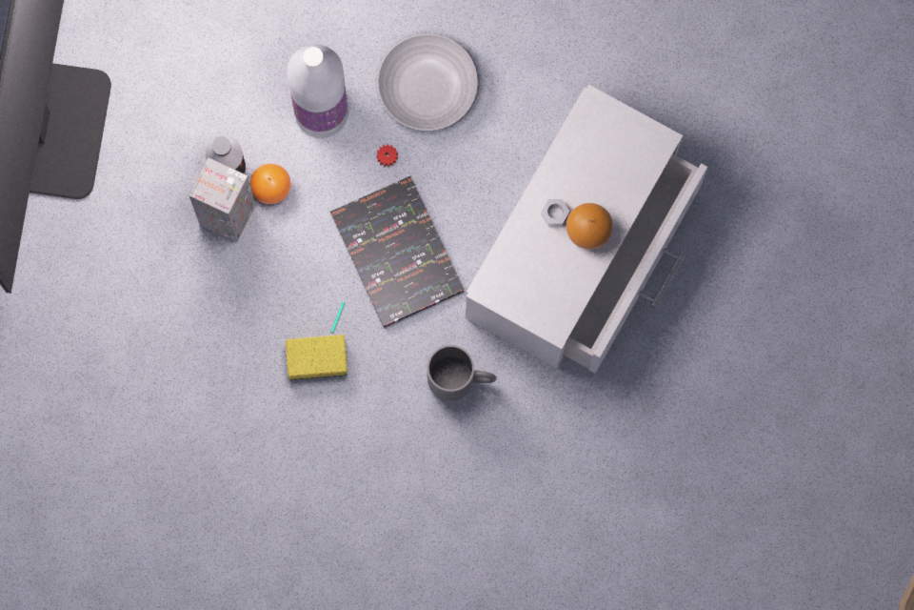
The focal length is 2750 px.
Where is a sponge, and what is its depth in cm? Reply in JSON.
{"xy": [316, 356], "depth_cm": 439.2}
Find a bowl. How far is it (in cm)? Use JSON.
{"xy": [427, 82], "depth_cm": 451.6}
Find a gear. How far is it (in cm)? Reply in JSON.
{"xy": [387, 152], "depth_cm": 447.8}
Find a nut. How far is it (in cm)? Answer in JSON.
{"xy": [550, 220], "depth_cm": 428.2}
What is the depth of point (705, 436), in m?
4.403
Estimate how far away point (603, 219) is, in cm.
423.9
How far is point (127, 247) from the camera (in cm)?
446.0
